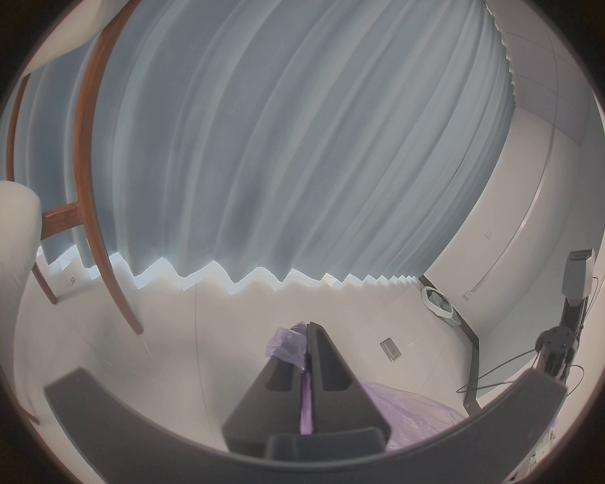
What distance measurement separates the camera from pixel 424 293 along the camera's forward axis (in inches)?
53.73

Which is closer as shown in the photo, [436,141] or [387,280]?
[436,141]

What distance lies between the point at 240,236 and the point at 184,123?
1.102ft

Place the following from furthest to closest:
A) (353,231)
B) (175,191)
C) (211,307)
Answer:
(353,231), (211,307), (175,191)

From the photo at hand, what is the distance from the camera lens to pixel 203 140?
27.6cm

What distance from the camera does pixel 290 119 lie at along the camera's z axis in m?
0.318

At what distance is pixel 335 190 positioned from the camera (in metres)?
0.508

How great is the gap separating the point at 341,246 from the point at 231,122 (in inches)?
25.06

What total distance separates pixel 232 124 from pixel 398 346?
3.761 feet

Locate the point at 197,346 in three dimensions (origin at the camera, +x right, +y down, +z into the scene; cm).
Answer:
(-31.3, 31.3, 38.7)

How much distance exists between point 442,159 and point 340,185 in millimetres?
686

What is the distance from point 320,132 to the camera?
426mm

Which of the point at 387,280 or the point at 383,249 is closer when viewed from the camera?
the point at 383,249

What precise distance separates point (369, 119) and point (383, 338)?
3.125 feet

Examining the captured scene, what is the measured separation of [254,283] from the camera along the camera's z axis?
0.690 meters

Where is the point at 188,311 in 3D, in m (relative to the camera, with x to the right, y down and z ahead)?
(-0.383, 0.233, 0.458)

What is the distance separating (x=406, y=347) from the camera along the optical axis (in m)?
0.727

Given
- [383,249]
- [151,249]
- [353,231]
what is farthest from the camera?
[383,249]

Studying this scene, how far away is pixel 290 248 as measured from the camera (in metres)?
0.645

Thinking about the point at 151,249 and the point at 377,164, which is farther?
the point at 377,164

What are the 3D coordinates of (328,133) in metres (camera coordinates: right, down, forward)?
(0.081, -0.334, 0.438)

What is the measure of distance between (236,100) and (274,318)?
0.690 meters

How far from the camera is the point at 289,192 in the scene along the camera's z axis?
1.689 ft
